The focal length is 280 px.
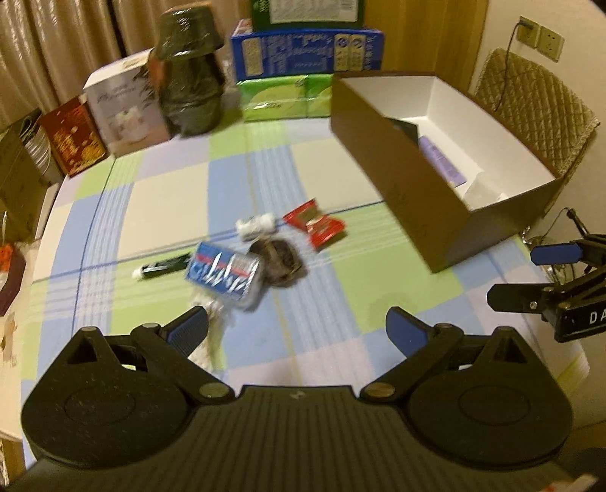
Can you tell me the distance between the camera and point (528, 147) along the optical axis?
0.324 metres

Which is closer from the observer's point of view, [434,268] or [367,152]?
[434,268]

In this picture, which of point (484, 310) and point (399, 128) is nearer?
point (484, 310)

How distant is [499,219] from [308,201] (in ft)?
0.835

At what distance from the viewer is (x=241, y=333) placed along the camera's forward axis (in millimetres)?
292

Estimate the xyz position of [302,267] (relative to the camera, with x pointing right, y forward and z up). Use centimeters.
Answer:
(0.5, 34.3, -3.1)

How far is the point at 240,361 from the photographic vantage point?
0.272 meters

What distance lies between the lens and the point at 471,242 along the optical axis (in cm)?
29.3

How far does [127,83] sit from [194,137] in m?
0.185

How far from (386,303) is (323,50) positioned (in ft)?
1.443

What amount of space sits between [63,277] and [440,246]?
1.756 feet

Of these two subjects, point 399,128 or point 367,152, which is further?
point 399,128

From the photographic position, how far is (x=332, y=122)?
0.496 m

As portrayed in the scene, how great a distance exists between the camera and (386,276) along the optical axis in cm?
33.0

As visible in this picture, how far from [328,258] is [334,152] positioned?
22.0 cm

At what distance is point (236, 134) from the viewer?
0.516 m

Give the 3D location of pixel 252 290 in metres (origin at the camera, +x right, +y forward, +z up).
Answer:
(-0.048, 0.296, -0.052)

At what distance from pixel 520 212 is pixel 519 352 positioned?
330 mm

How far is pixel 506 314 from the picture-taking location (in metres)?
0.283

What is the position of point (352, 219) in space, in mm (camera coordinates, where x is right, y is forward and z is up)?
(75, 386, 31)

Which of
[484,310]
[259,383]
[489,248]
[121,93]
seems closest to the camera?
[259,383]

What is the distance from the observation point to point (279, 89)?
19.01 inches

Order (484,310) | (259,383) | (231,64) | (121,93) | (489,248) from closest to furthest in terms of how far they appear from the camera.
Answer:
(259,383) → (484,310) → (489,248) → (121,93) → (231,64)
